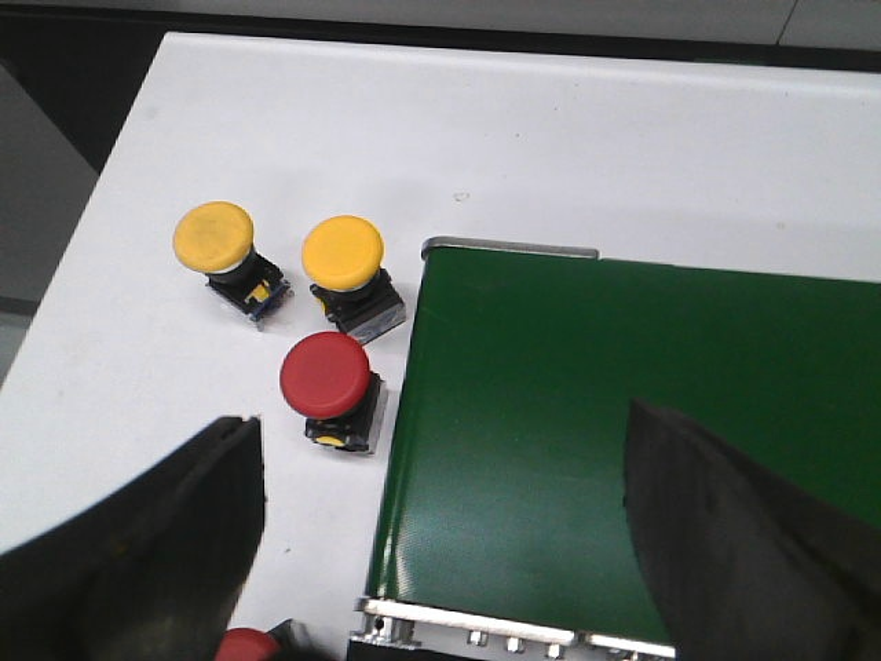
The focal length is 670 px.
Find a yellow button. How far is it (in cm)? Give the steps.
Pixel: (344, 248)
Edges: (302, 252), (383, 252)
Size in the image = 383 − 302 = 81 px
Physical size ≈ 3.7 cm
Distance from the camera = focal length × physical size / size in the image = 670 × 3.7 / 81 = 30.6 cm
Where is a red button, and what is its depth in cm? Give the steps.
Pixel: (325, 371)
Edges: (285, 398), (364, 353)
Size in the image = √((364 − 285)² + (398 − 353)²) = 91 px
Physical size ≈ 3.7 cm
Distance from the camera = focal length × physical size / size in the image = 670 × 3.7 / 91 = 27.2 cm
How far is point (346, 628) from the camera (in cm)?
30.9
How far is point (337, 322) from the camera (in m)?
0.342
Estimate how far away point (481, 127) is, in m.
0.427
